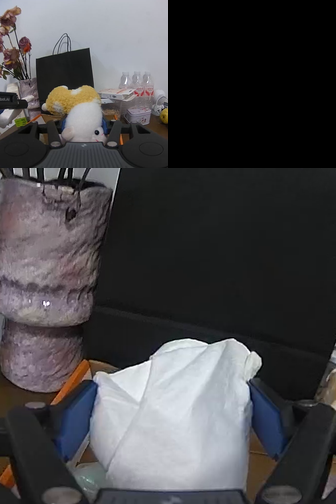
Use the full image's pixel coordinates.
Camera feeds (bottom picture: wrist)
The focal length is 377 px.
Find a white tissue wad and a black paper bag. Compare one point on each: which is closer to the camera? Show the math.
White tissue wad: at (175, 423), depth: about 11.5 cm
Black paper bag: at (236, 252), depth: about 35.7 cm
Depths: 11.5 < 35.7
Closer: white tissue wad
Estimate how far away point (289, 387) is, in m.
0.388
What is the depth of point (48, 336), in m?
0.404
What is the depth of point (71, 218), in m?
0.347
